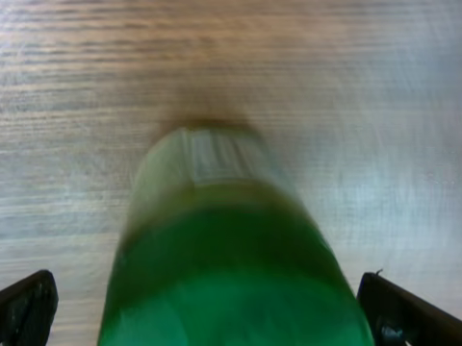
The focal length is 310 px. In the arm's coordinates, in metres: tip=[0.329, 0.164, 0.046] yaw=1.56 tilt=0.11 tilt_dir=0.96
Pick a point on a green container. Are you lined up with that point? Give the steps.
Green container: pixel (227, 279)
Where the gripper would land: (196, 186)
Gap right in the picture ≈ 0.003 m
Gap up in the picture ≈ 0.028 m (as if seen from straight overhead; perspective puts the point's pixel below the landing spot)
Picture right, in the arm's axes = (cos(yaw), sin(yaw)) = (cos(1.56), sin(1.56)) = (0.011, 1.000)
Picture up, in the arm's axes = (-sin(yaw), cos(yaw)) = (-1.000, 0.011)
Move = gap right × picture right + gap up × picture up = 0.003 × (0.011, 1.000) + 0.028 × (-1.000, 0.011) = (-0.028, 0.003) m
Goal = tip + move = (0.329, 0.164) + (-0.028, 0.003) = (0.301, 0.167) m
Length of the move = √((-0.028)² + 0.003²) = 0.028 m
Lined up (within 0.02 m)? 0.028 ≥ 0.02, so no
